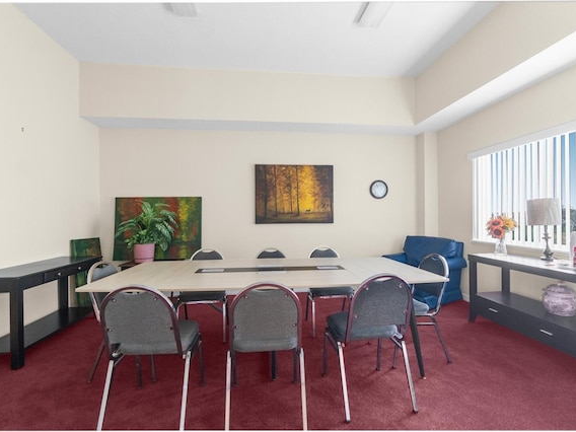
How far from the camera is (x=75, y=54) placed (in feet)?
12.9

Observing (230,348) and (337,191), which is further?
(337,191)

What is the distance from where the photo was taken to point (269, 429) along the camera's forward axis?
1.82 meters

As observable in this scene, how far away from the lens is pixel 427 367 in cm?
254

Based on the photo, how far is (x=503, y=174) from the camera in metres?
3.94

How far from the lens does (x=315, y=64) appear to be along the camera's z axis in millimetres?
4186

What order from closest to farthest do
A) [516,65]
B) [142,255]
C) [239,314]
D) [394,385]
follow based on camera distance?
[239,314]
[394,385]
[516,65]
[142,255]

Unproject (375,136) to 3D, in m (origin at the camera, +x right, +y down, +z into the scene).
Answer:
(1.61, -1.46, 5.22)

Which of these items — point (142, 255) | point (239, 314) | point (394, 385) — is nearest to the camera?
point (239, 314)

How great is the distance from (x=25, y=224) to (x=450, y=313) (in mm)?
5352

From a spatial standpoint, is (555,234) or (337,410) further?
(555,234)

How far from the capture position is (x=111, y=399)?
212cm

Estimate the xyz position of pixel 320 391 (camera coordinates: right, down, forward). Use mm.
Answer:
(252, 1341, 2176)

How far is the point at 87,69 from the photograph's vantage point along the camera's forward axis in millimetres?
4144

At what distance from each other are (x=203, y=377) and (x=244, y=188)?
321cm

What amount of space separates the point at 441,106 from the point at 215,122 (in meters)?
3.32

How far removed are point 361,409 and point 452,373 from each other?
998 mm

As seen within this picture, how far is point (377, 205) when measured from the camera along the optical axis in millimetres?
5214

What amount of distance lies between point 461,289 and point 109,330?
4775 mm

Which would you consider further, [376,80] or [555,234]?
[376,80]

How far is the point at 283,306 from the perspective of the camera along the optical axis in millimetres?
1805

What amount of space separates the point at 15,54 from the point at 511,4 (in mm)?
5202

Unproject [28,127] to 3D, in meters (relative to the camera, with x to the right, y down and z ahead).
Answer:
(-2.96, -1.01, 3.26)
